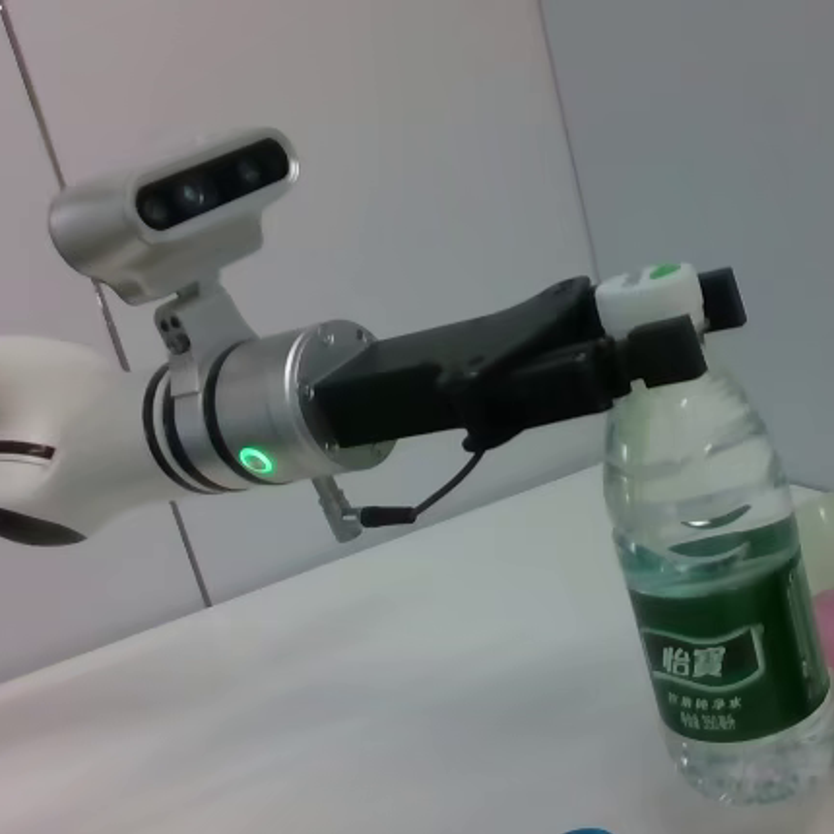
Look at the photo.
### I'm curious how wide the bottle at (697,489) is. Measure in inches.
About 2.3 in

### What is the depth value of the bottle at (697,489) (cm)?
About 37.4 cm

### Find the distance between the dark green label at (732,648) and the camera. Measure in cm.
About 38.2 cm

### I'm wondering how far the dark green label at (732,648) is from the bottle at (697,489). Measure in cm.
About 5.4 cm

